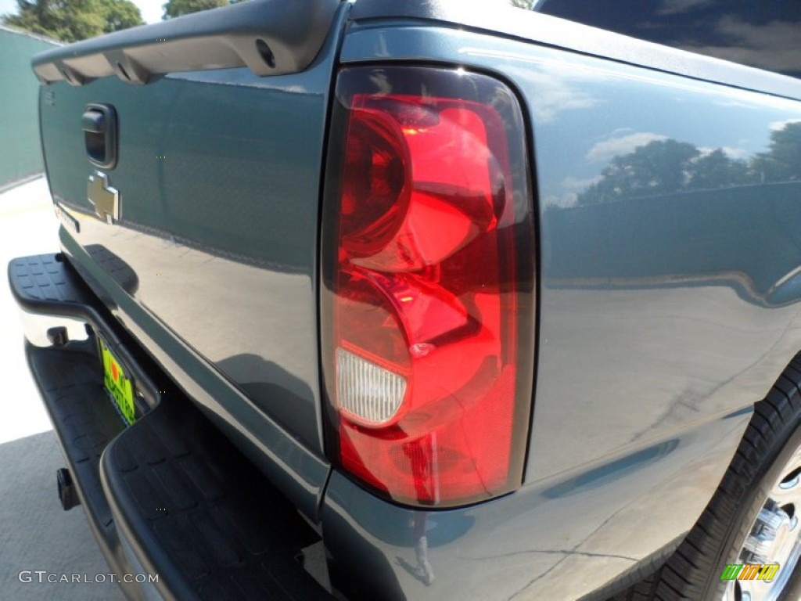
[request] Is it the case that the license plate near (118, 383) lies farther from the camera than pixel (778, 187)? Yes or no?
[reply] yes
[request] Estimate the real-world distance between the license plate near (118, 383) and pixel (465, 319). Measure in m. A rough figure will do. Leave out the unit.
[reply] 0.9
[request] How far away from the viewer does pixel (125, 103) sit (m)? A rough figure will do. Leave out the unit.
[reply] 1.7
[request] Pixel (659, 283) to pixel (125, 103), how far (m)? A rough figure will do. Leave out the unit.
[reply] 0.9
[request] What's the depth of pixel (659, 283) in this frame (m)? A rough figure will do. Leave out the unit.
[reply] 1.4
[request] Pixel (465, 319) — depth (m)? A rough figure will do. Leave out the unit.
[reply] 1.3
